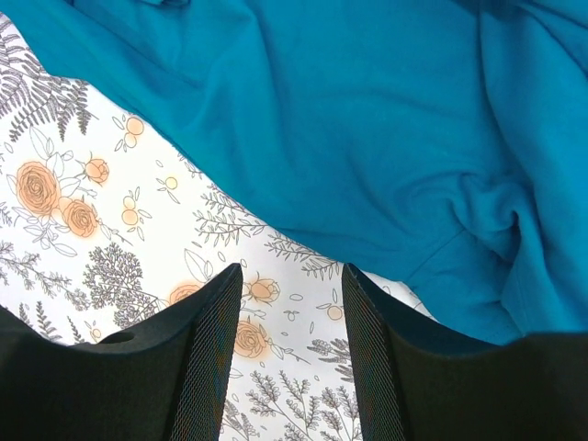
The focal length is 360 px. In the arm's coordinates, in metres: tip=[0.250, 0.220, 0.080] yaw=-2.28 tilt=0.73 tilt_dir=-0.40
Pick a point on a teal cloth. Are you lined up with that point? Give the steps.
Teal cloth: pixel (407, 135)
Going straight down, the gripper lands at: (321, 238)
Gap right in the picture ≈ 0.046 m
Gap up in the picture ≈ 0.058 m
Picture right, in the arm's axes = (cos(yaw), sin(yaw)) = (cos(-2.28), sin(-2.28)) = (-0.651, -0.759)
Picture up, in the arm's axes = (-sin(yaw), cos(yaw)) = (0.759, -0.651)
Move = gap right × picture right + gap up × picture up = 0.046 × (-0.651, -0.759) + 0.058 × (0.759, -0.651) = (0.014, -0.073) m
New position = tip + move = (0.250, 0.220) + (0.014, -0.073) = (0.264, 0.147) m
Distance to move = √(0.014² + (-0.073)²) = 0.074 m
Lined up (within 0.02 m)? 0.074 ≥ 0.02, so no
